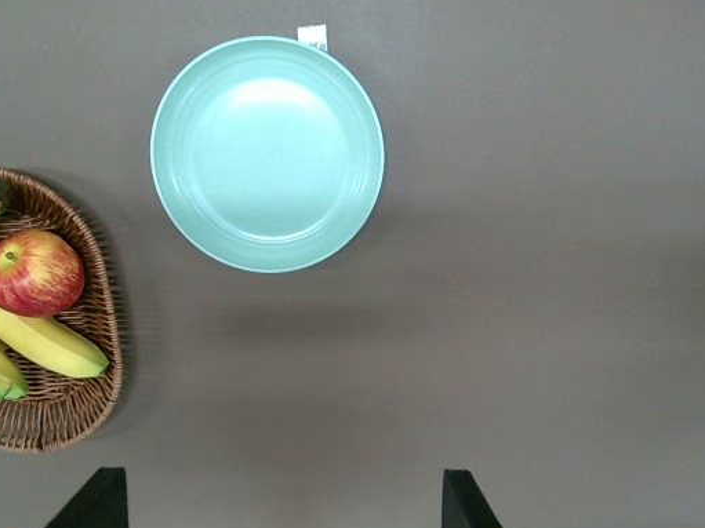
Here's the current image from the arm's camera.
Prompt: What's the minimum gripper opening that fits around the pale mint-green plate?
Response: approx. 0.199 meters

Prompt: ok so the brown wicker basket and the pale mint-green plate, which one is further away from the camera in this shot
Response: the brown wicker basket

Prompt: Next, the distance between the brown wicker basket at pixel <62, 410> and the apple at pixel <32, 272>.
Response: approx. 0.174 meters

